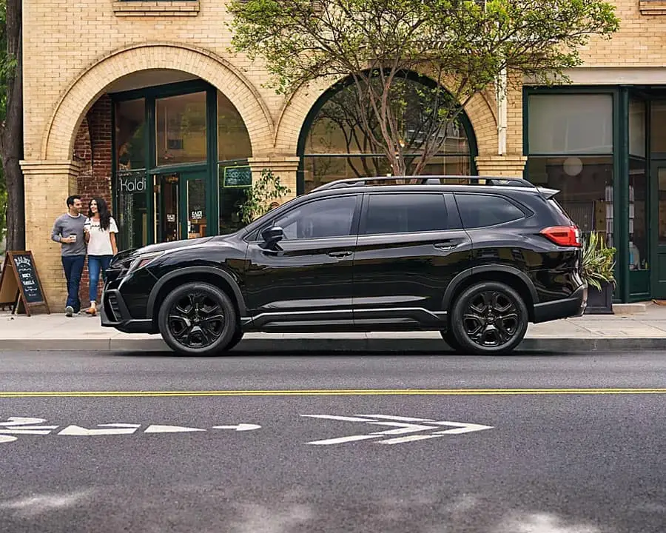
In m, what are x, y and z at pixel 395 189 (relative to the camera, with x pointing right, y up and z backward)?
(0.68, 0.84, -12.03)

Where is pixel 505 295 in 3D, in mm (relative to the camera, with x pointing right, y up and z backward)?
(1829, -311, -11711)

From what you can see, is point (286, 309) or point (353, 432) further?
point (286, 309)

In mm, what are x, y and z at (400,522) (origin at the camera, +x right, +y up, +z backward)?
(285, -1075, -4633)

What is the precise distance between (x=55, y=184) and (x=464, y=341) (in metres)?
9.03

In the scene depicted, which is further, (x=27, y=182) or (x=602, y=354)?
(x=27, y=182)

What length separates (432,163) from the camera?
18141mm

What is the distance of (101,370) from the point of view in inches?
412

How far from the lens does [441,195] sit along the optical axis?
1198 cm

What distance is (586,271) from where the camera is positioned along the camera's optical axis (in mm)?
15492

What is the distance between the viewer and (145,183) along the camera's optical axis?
64.7 ft

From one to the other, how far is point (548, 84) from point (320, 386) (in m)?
9.19

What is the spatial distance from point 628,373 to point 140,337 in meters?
6.21

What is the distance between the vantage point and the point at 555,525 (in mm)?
4582

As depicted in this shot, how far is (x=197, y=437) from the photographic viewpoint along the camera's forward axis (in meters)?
6.59

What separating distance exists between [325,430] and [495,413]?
52.0 inches

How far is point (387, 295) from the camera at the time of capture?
11648 millimetres

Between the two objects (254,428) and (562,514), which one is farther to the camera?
(254,428)

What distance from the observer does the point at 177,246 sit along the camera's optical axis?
1184cm

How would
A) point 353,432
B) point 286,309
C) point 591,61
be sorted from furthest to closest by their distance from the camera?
point 591,61
point 286,309
point 353,432

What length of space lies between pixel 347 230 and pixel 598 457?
6.17 meters

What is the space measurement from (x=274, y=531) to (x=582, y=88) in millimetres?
14465

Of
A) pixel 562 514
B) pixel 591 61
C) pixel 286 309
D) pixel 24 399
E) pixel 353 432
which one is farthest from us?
pixel 591 61
